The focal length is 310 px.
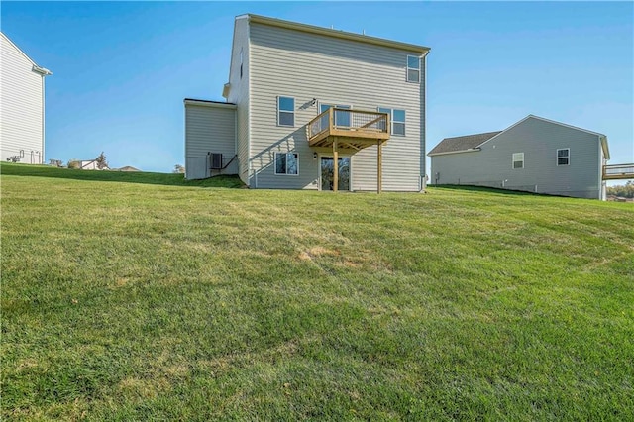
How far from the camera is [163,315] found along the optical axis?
3035mm

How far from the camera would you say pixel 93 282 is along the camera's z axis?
344 cm

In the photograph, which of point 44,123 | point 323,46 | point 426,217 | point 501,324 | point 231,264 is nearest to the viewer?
point 501,324

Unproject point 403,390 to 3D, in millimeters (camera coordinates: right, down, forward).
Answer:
(672, 1393, 2395)

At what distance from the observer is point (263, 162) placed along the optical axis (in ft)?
43.1

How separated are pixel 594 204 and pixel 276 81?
50.6 feet

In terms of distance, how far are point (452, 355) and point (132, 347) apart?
9.26 ft

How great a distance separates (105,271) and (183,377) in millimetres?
2053

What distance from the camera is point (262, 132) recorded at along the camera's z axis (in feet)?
43.3

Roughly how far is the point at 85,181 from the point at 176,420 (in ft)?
38.7

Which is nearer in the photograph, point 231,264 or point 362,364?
point 362,364

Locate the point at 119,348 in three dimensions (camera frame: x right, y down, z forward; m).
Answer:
(-1.66, 1.15, 2.60)

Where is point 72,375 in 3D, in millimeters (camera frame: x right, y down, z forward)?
(-1827, 1234, 2312)

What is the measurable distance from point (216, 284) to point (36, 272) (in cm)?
201

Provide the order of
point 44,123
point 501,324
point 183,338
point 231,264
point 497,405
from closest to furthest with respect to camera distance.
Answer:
1. point 497,405
2. point 183,338
3. point 501,324
4. point 231,264
5. point 44,123

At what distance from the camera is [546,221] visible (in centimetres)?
782

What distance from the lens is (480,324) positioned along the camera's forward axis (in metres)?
3.33

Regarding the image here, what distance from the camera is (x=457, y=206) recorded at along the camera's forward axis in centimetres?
906

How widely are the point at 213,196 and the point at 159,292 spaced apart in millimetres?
5403

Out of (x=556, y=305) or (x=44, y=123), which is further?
(x=44, y=123)

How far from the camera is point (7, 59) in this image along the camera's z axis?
18.2m

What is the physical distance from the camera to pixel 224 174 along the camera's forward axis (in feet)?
52.4

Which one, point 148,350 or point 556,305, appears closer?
point 148,350
